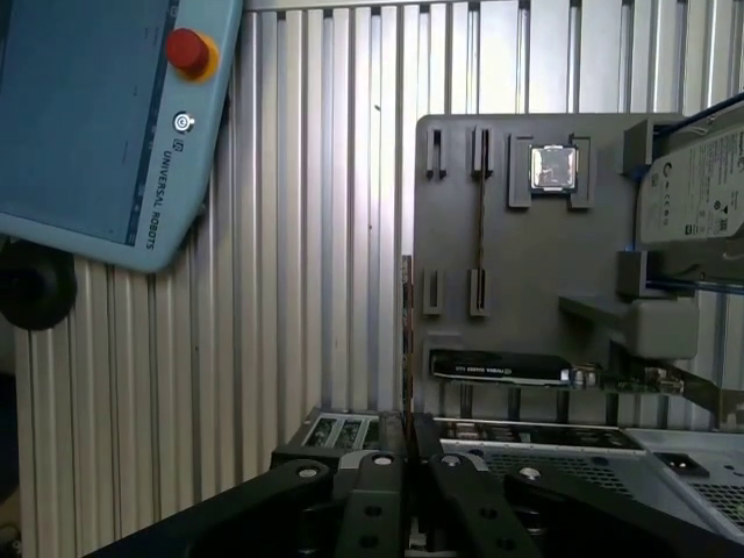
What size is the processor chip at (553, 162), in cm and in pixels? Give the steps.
True size ≈ 3.5 cm
Edges: (553, 145), (553, 192)
Apparent size = 192 - 145 = 47 px
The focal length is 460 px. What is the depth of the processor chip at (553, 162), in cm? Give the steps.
Distance from the camera = focal length · true size / apparent size = 460 · 3.5 / 47 = 34.3 cm
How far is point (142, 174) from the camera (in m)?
0.366
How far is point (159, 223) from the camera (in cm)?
36.2
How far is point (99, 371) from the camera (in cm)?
41.6
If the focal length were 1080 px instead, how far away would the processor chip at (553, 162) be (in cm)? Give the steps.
Distance from the camera = focal length · true size / apparent size = 1080 · 3.5 / 47 = 80.4 cm
